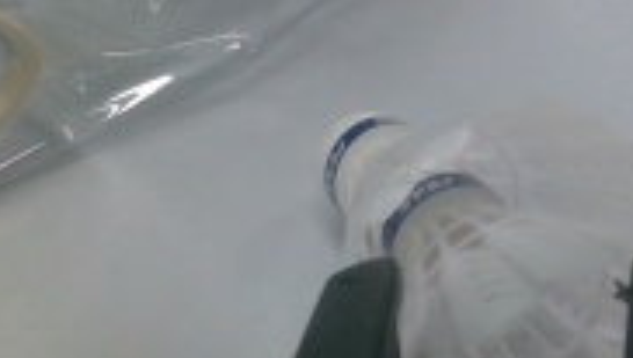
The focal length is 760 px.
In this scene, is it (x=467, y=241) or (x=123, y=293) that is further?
(x=123, y=293)

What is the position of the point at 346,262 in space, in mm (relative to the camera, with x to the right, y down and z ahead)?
(7, 19, 174)

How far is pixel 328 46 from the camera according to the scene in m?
0.246

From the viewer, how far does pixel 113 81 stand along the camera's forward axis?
0.262 m

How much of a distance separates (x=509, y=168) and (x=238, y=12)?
15.8cm

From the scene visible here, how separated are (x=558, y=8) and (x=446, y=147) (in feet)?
0.361

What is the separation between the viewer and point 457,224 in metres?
0.126

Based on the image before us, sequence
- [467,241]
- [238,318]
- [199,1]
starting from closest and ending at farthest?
[467,241]
[238,318]
[199,1]

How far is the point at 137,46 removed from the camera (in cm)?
27.4

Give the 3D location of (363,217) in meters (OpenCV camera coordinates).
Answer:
(0.009, 0.007, 0.146)

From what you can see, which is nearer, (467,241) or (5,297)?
(467,241)

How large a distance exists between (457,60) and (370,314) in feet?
0.492

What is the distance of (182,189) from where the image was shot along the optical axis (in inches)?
8.44

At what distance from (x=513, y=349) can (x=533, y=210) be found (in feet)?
0.086

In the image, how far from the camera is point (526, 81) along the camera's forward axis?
0.208m

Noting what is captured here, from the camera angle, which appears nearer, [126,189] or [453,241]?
[453,241]

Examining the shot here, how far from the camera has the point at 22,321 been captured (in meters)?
0.195

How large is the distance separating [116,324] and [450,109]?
0.102 metres

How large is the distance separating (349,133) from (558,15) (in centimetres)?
9.4

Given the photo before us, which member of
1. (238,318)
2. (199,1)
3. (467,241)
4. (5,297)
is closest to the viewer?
(467,241)

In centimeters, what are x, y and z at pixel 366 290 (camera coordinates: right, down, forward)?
(0.6, 1.4, 9.4)

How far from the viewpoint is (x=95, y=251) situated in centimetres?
20.6

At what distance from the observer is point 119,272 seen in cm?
19.8
